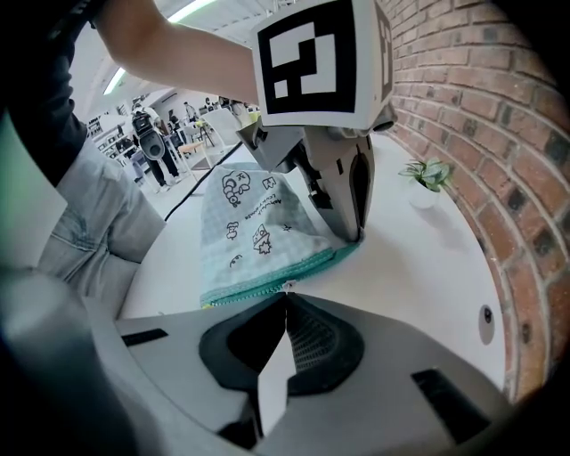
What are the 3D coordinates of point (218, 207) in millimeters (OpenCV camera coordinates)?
(-89, -26, 165)

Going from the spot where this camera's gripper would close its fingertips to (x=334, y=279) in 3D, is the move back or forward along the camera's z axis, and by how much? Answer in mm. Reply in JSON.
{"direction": "forward", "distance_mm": 26}

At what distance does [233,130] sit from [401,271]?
4.835 feet

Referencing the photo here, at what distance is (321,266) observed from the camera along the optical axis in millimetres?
126

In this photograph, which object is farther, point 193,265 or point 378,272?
point 193,265

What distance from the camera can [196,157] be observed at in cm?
232.9

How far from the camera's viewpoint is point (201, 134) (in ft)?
8.047

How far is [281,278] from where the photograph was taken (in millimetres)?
121

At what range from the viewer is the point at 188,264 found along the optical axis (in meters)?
0.158

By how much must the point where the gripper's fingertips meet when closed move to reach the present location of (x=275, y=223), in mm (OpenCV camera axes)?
(-4, -57, 35)

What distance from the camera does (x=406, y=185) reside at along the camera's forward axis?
8.93 inches

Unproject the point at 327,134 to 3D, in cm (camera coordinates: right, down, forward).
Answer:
(2.5, -5.6, 7.0)

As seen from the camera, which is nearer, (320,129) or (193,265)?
(320,129)

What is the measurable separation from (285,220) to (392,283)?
13.9cm

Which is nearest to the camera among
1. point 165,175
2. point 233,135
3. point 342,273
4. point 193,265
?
point 342,273

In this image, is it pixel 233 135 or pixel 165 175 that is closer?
pixel 233 135

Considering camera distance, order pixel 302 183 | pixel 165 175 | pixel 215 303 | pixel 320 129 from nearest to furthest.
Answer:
1. pixel 320 129
2. pixel 215 303
3. pixel 302 183
4. pixel 165 175

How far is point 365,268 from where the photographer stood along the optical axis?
0.443 feet

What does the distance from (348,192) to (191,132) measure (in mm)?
3858

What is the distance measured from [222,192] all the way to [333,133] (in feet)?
0.485

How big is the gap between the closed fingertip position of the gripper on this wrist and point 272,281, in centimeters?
1.5

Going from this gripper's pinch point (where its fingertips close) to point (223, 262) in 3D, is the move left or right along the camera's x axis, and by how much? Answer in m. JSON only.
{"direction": "left", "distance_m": 0.062}

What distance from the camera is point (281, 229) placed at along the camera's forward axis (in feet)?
0.454

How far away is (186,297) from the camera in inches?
5.08

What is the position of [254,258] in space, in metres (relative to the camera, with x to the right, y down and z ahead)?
(-0.033, 0.033, 0.133)

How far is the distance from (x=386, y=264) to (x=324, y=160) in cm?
13.9

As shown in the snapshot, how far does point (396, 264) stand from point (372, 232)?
0.053 m
